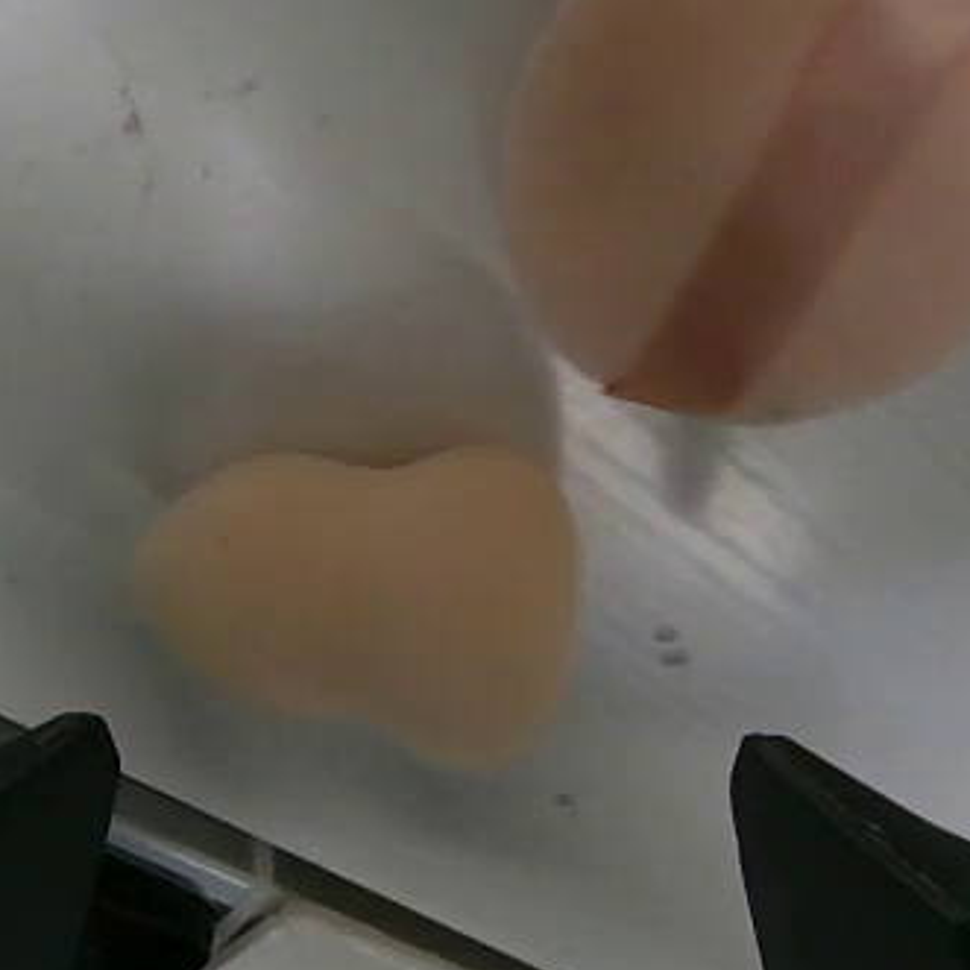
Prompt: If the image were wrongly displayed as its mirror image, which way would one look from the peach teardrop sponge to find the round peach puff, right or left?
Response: left

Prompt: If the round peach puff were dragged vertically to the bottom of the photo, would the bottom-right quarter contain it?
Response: yes

